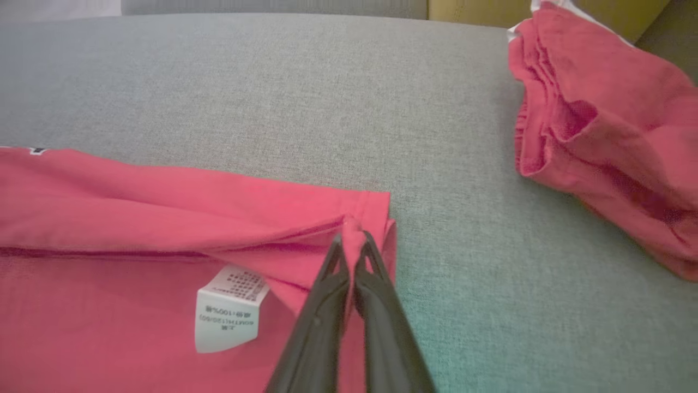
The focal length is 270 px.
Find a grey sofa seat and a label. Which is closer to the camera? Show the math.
Grey sofa seat: at (328, 100), depth ≈ 20.6 cm
Label: at (229, 299), depth ≈ 10.7 cm
Depths: 10.7 < 20.6
Answer: label
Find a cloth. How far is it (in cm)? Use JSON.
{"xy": [122, 233], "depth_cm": 13.0}
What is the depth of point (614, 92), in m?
0.158
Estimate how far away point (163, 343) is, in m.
0.127
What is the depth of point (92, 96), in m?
0.212
